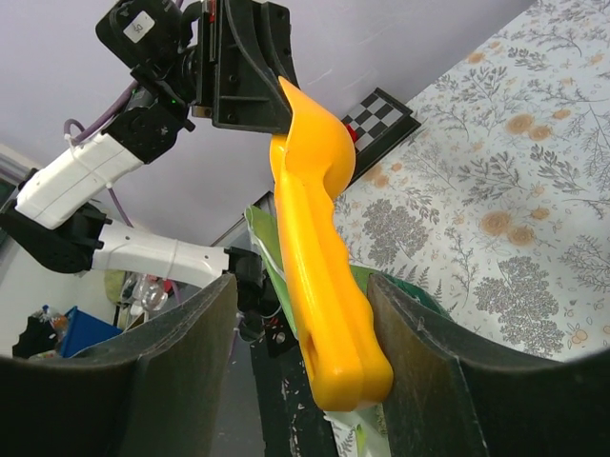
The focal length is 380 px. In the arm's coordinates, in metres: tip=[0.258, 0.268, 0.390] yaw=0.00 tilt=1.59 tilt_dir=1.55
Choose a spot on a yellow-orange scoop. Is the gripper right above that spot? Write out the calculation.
Yellow-orange scoop: pixel (350, 375)
Going straight down, the gripper lands at: (301, 280)
Offset right in the picture ≈ 0.024 m
Offset up in the picture ≈ -0.046 m
Picture right, in the arm's axes = (cos(yaw), sin(yaw)) = (cos(0.00), sin(0.00)) = (1.000, 0.000)
Picture up, in the arm's axes = (-sin(yaw), cos(yaw)) = (0.000, 1.000)
Move = offset right * picture right + offset up * picture up = 0.024 * (1.000, 0.000) + (-0.046) * (0.000, 1.000) = (0.024, -0.046) m
Target = tip + move = (0.258, 0.268) + (0.024, -0.046) = (0.282, 0.222) m
Length of the move = sqrt(0.024^2 + (-0.046)^2) = 0.052 m
Lined up (within 0.02 m)? 0.052 >= 0.02, so no
